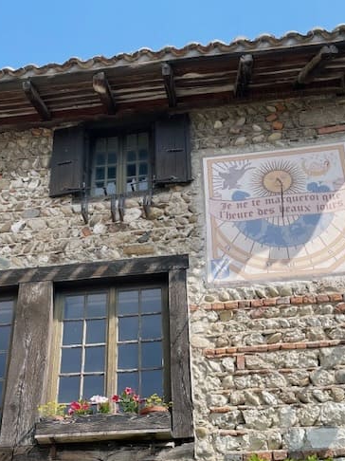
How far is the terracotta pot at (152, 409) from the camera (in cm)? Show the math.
Opposite edges: (139, 412), (168, 407)
True span ≈ 22.4 cm
Span in the image = √((168 - 139)² + (412 - 407)²) = 29 px
Focal length ≈ 660 px
Depth = focal length × true span / span in the image = 660 × 22.4 / 29 = 509.8 cm
